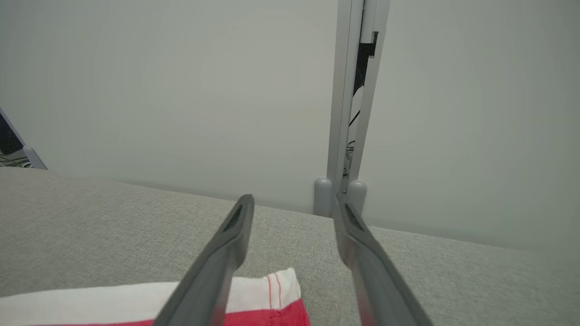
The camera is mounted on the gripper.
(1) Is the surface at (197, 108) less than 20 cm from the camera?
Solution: no
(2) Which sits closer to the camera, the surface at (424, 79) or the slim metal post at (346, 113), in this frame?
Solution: the surface at (424, 79)
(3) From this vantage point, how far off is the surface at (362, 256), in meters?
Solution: 0.074 m
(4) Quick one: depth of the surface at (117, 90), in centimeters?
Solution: 46.5 cm
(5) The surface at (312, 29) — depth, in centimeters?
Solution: 31.4 cm
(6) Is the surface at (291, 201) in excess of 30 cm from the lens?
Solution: yes
